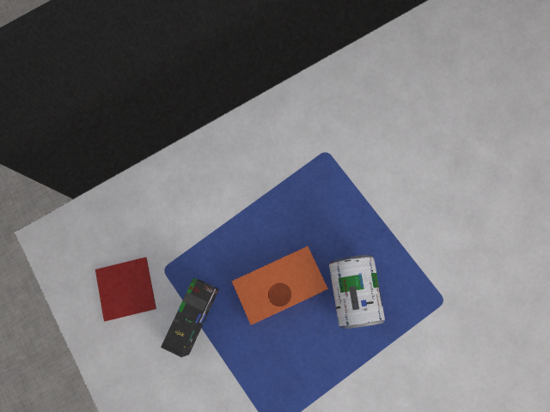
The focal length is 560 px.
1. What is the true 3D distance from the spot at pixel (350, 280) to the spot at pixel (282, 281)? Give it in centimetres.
12
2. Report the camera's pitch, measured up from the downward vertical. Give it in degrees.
12
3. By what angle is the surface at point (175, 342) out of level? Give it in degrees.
0
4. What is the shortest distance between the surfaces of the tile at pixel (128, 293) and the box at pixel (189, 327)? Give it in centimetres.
5
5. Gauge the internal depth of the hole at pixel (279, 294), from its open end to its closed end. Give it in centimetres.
2
